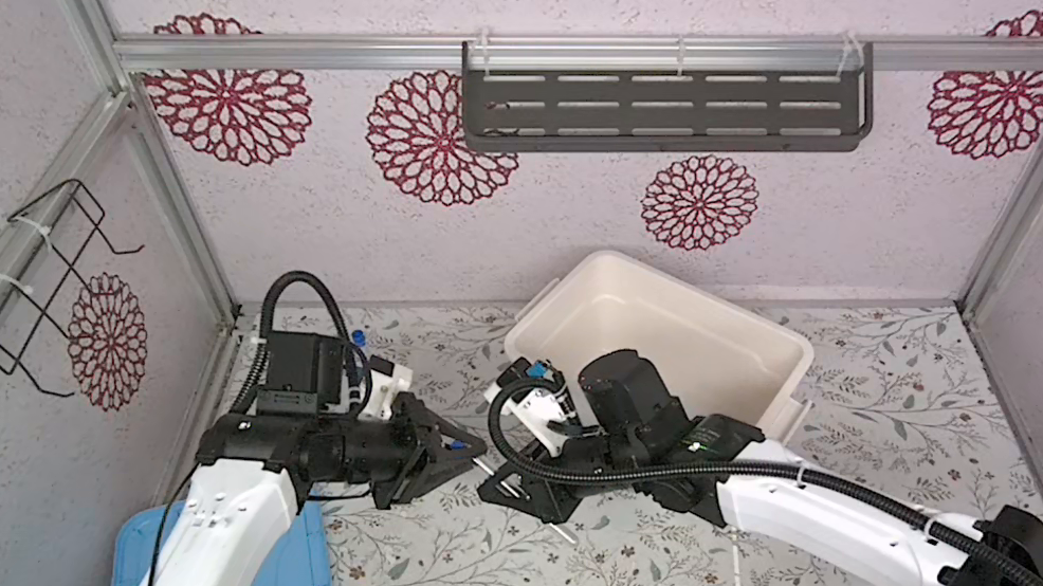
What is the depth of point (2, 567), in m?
0.787
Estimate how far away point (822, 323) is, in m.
1.230
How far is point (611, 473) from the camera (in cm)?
70.2
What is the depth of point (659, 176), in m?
1.115
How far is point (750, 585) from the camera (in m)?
0.944
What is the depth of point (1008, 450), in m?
1.079
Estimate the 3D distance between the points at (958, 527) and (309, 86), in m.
0.893
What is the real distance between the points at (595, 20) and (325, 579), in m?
0.744
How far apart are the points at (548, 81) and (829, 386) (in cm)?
58.5
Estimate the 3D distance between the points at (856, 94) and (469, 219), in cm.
54.8
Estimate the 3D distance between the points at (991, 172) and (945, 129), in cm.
11.3
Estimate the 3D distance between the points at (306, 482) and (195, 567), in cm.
12.4
